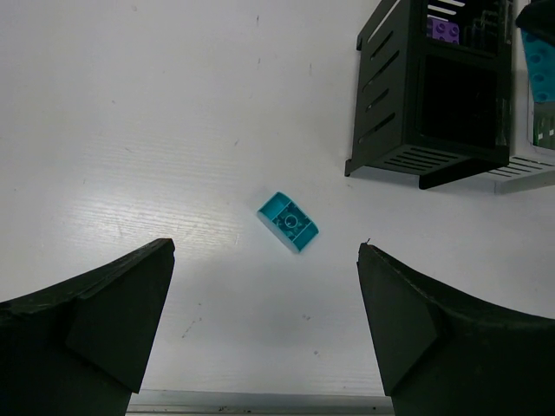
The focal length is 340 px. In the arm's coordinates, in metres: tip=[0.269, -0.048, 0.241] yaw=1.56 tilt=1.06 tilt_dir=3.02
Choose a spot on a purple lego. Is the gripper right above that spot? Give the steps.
Purple lego: at (442, 30)
Spot straight below the gripper: (230, 260)
Offset right in the picture ≈ 0.209 m
Offset up in the picture ≈ 0.241 m
Picture right, in the arm's axes = (cos(yaw), sin(yaw)) = (cos(1.56), sin(1.56)) = (0.011, 1.000)
Picture up, in the arm's axes = (-sin(yaw), cos(yaw)) = (-1.000, 0.011)
Move = offset right * picture right + offset up * picture up = 0.209 * (0.011, 1.000) + 0.241 * (-1.000, 0.011) = (-0.239, 0.212) m
Target = tip + move = (0.269, -0.048) + (-0.239, 0.212) = (0.030, 0.164) m
Length of the move = sqrt((-0.239)^2 + 0.212^2) = 0.319 m
Lined up (within 0.02 m)? 0.319 >= 0.02, so no
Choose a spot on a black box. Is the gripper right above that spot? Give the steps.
Black box: at (432, 119)
Spot straight below the gripper: (230, 260)
Offset right in the picture ≈ 0.206 m
Offset up in the picture ≈ 0.151 m
Picture right, in the arm's axes = (cos(yaw), sin(yaw)) = (cos(1.56), sin(1.56)) = (0.011, 1.000)
Picture up, in the arm's axes = (-sin(yaw), cos(yaw)) = (-1.000, 0.011)
Move = offset right * picture right + offset up * picture up = 0.206 * (0.011, 1.000) + 0.151 * (-1.000, 0.011) = (-0.149, 0.208) m
Target = tip + move = (0.269, -0.048) + (-0.149, 0.208) = (0.120, 0.160) m
Length of the move = sqrt((-0.149)^2 + 0.208^2) = 0.256 m
Lined up (within 0.02 m)? 0.256 >= 0.02, so no
